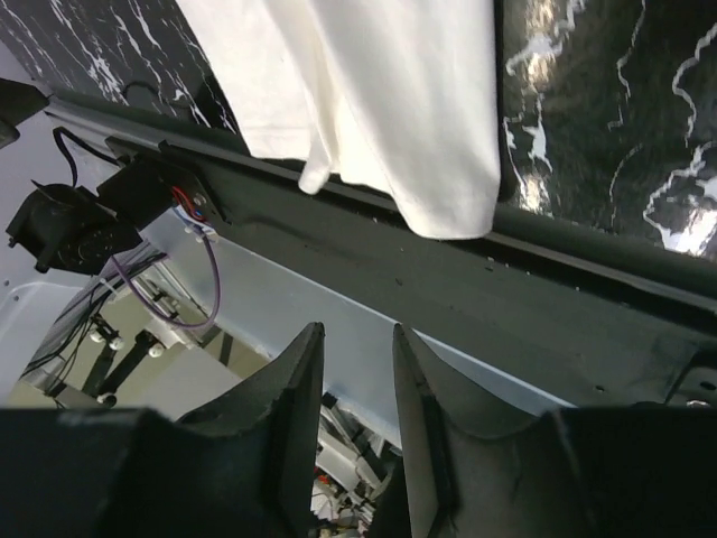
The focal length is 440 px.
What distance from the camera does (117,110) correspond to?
1.536 feet

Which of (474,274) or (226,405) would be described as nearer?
(226,405)

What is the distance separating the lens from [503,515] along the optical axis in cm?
4.4

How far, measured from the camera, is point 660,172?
0.535 feet

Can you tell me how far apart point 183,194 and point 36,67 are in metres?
0.263

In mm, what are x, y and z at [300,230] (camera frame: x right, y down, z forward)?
(-54, -38, 383)

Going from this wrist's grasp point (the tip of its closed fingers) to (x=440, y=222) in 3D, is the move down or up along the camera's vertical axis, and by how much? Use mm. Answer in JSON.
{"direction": "up", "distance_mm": 44}

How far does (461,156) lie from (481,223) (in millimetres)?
35

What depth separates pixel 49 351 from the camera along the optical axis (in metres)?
0.750

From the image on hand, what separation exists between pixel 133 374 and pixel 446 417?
1568 mm

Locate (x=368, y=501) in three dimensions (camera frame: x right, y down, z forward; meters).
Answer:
(0.012, 0.540, 1.034)

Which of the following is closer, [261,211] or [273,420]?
[273,420]

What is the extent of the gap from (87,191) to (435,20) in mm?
425

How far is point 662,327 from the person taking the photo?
0.213 m

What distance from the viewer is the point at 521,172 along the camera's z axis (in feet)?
0.663

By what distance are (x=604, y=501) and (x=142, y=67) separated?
42.6 centimetres

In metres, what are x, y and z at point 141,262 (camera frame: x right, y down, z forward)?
(-0.412, -0.020, 0.813)

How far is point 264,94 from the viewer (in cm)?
26.9

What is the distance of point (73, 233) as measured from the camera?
0.408 m

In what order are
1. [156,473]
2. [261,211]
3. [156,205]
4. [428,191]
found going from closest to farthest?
[156,473], [428,191], [261,211], [156,205]

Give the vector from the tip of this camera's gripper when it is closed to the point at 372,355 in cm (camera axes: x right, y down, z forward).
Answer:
(1.3, 7.4, 35.1)

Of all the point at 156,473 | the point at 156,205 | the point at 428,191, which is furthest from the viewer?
the point at 156,205

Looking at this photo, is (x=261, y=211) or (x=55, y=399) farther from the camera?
(x=55, y=399)

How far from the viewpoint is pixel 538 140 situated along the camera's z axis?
18.5 cm

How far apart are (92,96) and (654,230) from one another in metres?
0.547

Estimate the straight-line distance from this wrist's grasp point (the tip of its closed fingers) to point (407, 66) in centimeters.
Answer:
11.5

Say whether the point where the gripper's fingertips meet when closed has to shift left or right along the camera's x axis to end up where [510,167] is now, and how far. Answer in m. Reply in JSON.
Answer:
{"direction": "right", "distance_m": 0.071}
